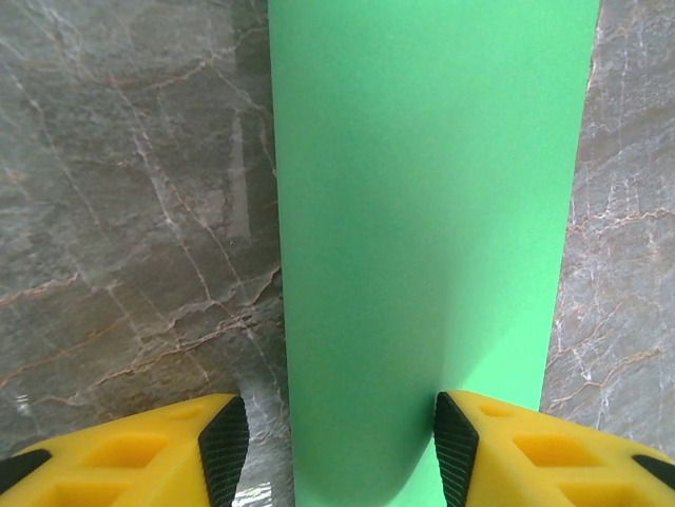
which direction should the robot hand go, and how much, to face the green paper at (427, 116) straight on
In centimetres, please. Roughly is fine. Right by 2 cm and up by 6 cm
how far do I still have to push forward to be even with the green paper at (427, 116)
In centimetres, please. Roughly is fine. 2 cm
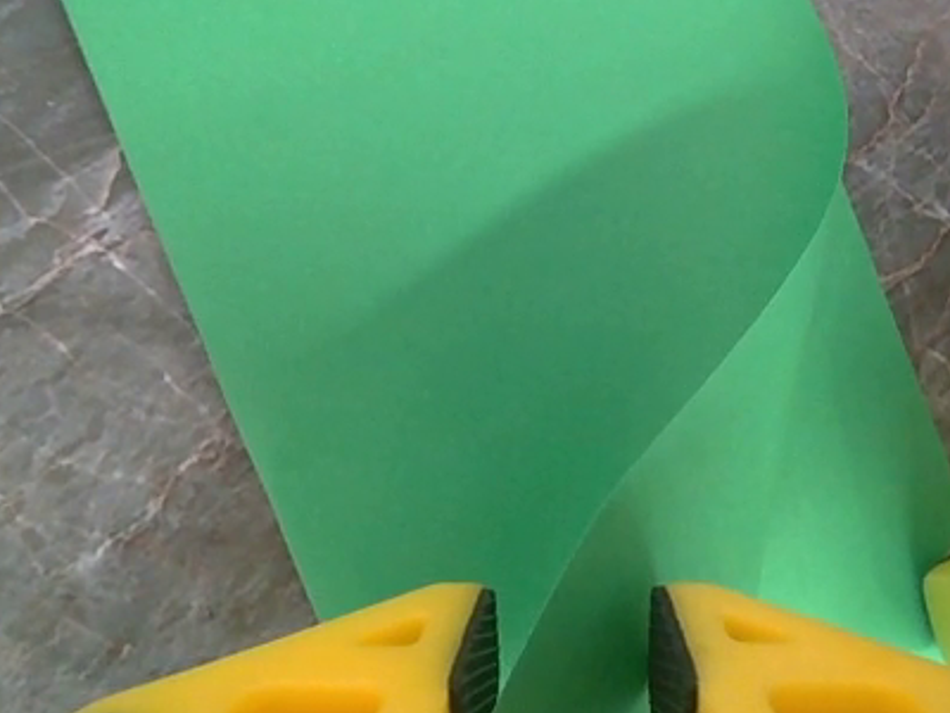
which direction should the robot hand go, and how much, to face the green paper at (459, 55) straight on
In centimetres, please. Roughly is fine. Left by 2 cm and up by 4 cm
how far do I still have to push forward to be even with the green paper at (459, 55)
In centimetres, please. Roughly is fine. 6 cm
